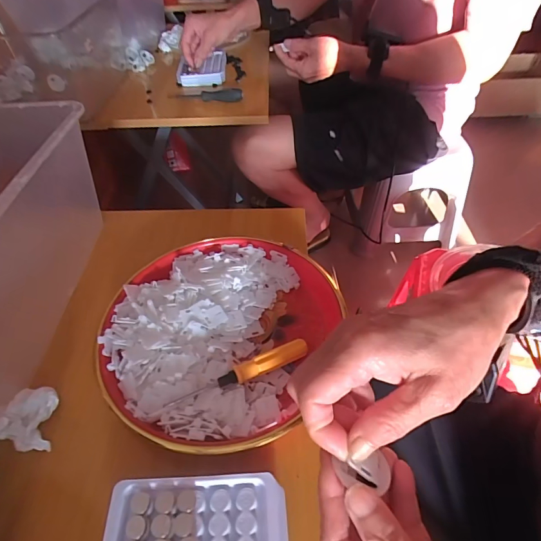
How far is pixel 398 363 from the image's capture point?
7.14 inches

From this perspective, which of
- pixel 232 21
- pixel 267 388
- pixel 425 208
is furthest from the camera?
pixel 425 208

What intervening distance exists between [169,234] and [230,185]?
748mm

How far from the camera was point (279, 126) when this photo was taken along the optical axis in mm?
683

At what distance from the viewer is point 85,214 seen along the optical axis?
0.463m

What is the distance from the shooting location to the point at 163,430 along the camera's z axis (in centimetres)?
27.4

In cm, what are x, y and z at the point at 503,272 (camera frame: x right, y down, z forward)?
(13.9, 0.1, 21.8)

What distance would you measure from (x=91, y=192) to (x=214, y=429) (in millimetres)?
328

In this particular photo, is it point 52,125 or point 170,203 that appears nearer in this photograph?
point 52,125

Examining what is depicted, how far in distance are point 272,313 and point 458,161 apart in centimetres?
79.5

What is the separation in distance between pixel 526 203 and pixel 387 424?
1.855m

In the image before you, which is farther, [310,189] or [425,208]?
[425,208]

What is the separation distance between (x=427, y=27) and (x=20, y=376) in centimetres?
84.4

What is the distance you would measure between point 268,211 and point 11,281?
1.078ft

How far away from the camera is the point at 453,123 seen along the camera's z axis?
0.784 meters

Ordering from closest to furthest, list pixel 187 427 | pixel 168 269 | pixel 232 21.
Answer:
1. pixel 187 427
2. pixel 168 269
3. pixel 232 21

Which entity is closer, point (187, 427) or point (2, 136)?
point (187, 427)

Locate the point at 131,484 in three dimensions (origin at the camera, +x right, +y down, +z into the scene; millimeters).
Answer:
(-85, 131, 224)

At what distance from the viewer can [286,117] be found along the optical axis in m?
0.702

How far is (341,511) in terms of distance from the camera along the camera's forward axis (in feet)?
0.623

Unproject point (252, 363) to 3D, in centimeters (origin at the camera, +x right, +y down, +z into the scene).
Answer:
(-1.5, 7.8, 30.6)

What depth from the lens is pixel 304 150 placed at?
28.31 inches

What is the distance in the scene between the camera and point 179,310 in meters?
0.335
